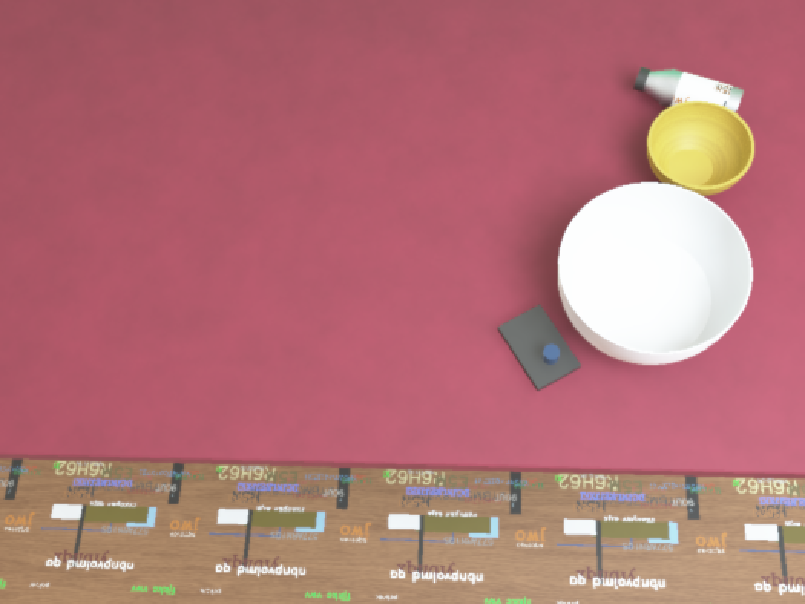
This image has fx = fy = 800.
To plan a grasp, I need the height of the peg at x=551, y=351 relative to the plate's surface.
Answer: 0.018 meters
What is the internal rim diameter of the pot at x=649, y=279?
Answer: 0.215 meters
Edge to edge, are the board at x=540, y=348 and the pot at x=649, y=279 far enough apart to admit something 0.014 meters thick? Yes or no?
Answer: yes
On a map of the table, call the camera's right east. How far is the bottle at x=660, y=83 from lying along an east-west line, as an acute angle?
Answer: 24 deg
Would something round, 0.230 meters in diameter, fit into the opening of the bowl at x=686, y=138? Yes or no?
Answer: no
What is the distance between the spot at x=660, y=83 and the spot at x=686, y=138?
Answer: 0.081 meters
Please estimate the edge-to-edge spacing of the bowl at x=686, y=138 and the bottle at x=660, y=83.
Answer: 0.013 meters
